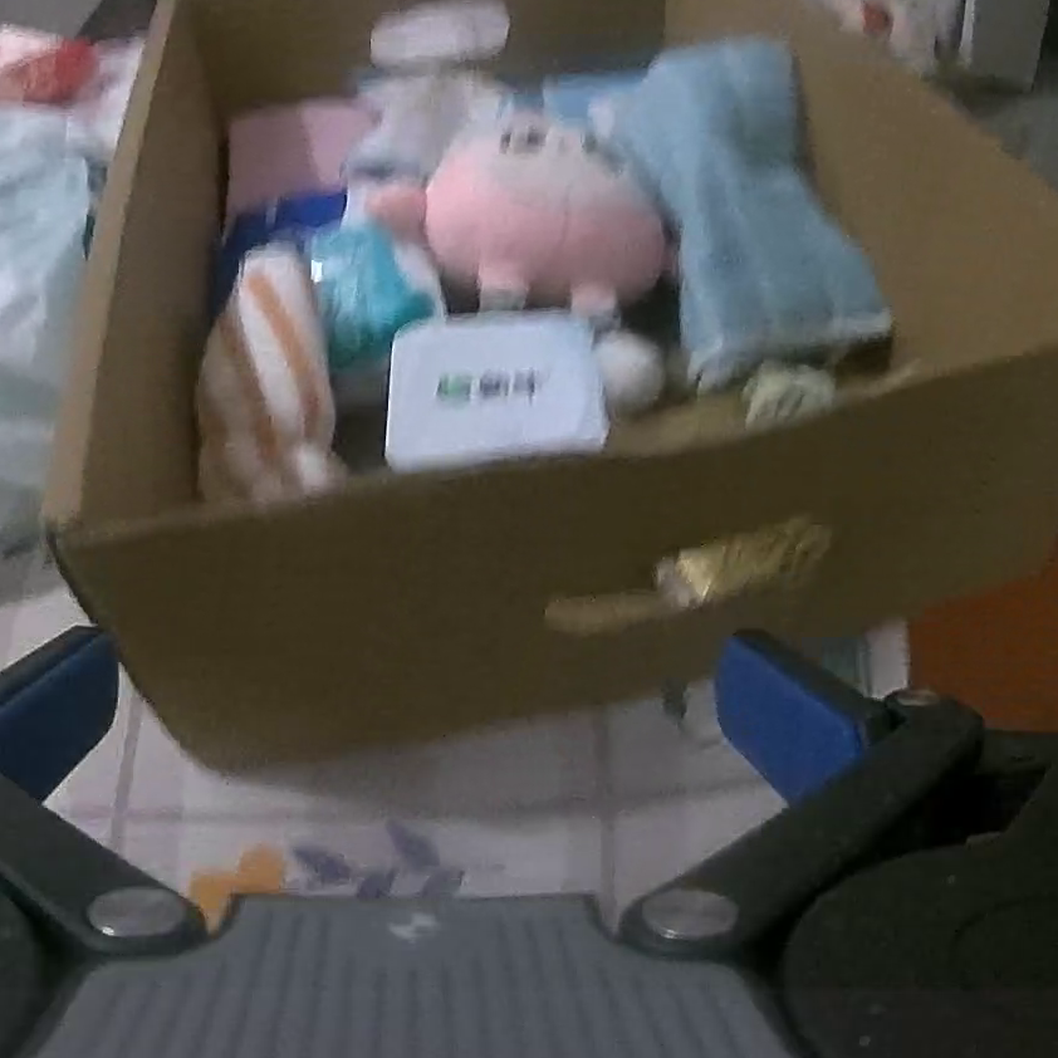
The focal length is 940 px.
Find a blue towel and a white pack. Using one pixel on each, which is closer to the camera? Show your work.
Blue towel: pixel (753, 254), depth ≈ 31.9 cm
White pack: pixel (495, 392), depth ≈ 27.0 cm
Compare the depths: 27.0 < 31.9
Answer: white pack
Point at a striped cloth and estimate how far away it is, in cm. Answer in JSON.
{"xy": [263, 380], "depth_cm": 28.9}
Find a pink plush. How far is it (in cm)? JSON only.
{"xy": [545, 210], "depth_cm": 33.2}
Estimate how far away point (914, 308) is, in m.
0.295
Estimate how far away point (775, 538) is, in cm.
20.9
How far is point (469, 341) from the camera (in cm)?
28.5
